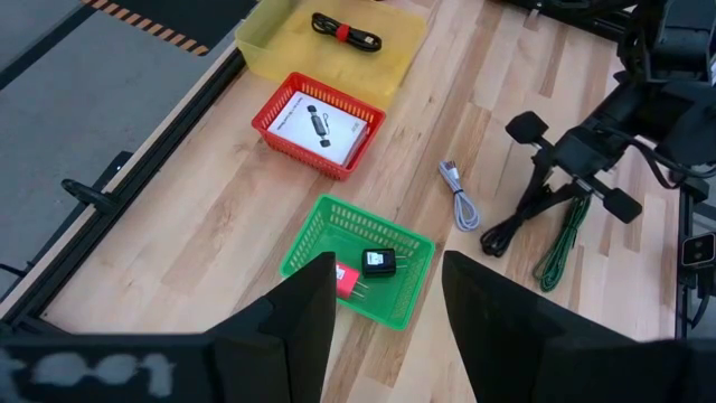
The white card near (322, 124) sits 17 in from the gripper's fingertips.
